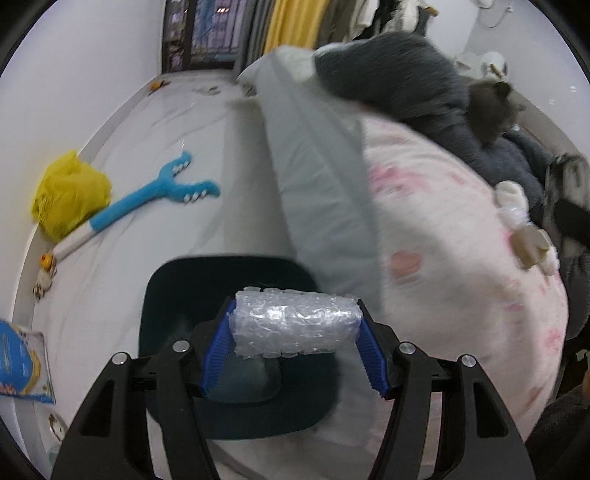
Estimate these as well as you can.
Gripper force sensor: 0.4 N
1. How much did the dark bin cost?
The photo can't tell me what the bin cost.
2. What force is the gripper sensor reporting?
The gripper force sensor reports 0.4 N.
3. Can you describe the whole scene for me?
This looks like a bedroom, with a narrow strip of pale, shiny floor between a white wall and a bed with pink-patterned bedding. A gripper holds a clear, shiny plastic-wrapped item above a dark open bin, and a blue-ended stick and a yellow bag lie on the floor. Clothes and a yellow curtain-like cloth hang at the back.
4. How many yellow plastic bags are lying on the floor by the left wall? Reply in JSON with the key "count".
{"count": 1}
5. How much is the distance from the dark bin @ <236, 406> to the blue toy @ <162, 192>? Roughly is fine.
The blue toy @ <162, 192> lies at a distance from the dark bin @ <236, 406> of about 26 in.
